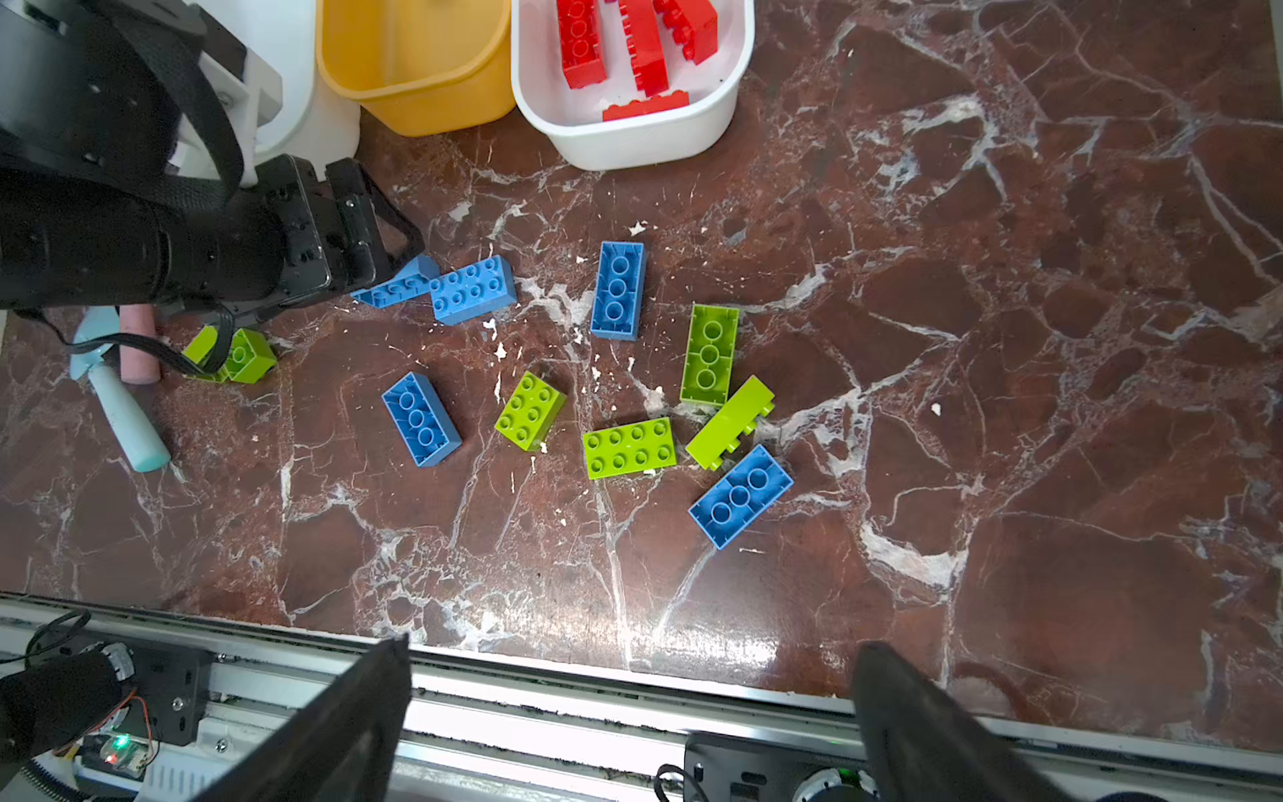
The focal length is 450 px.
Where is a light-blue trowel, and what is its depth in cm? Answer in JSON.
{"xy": [135, 432], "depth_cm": 40.9}
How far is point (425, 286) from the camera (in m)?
0.39
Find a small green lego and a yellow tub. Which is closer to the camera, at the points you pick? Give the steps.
Small green lego: pixel (625, 449), depth ≈ 31.9 cm
Yellow tub: pixel (416, 59), depth ≈ 40.9 cm
Comparison: 31.9 < 40.9
Answer: small green lego
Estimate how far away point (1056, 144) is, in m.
0.30
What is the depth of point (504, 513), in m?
0.35
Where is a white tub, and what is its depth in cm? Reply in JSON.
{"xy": [670, 135], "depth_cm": 30.9}
